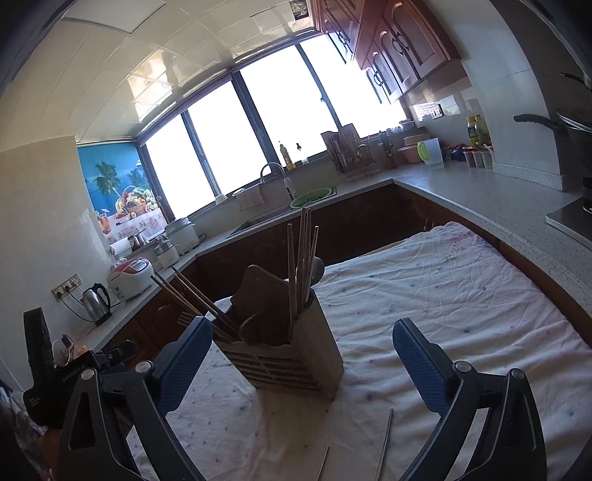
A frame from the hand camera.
Who's farther from the camera here, point [340, 363] or point [202, 176]?
point [202, 176]
Please report the distance between the lens and point [298, 78]. In metres, please. Just the number.
1.61
When you look at this photo, can you tell me which of the two, point [394, 271] or point [222, 392], is positioned farther away from the camera that took it?
point [394, 271]
is point [383, 134] further away than 3 m from cam
no
Find the depth of point [346, 133]. In metres, please. Just the number.
1.45
Determine the distance from point [394, 271] to point [298, 78]. In metres, please. Just the number.
1.99
